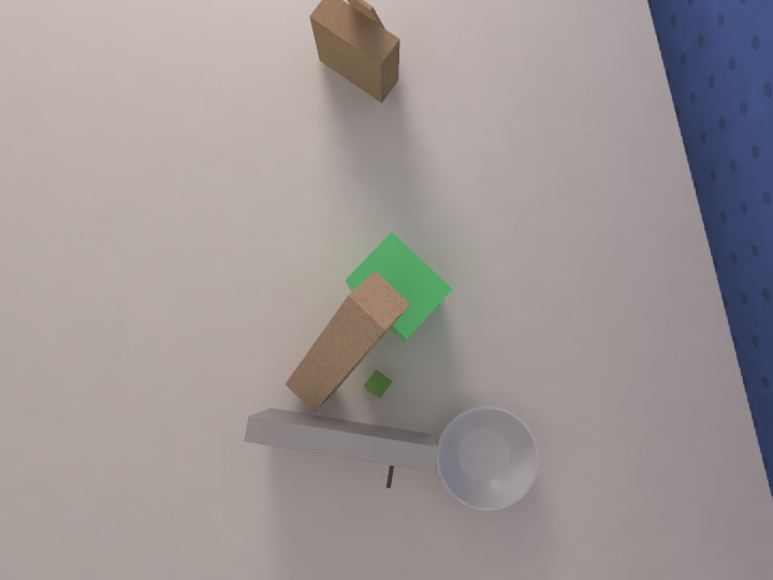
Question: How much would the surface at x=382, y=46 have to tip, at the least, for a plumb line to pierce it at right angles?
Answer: 0°

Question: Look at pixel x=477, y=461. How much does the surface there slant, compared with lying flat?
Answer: 0°

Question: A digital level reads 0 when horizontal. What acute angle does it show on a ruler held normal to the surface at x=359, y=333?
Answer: 35°

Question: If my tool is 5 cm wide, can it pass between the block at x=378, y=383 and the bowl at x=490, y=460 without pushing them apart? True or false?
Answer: true

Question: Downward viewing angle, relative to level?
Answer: 84°

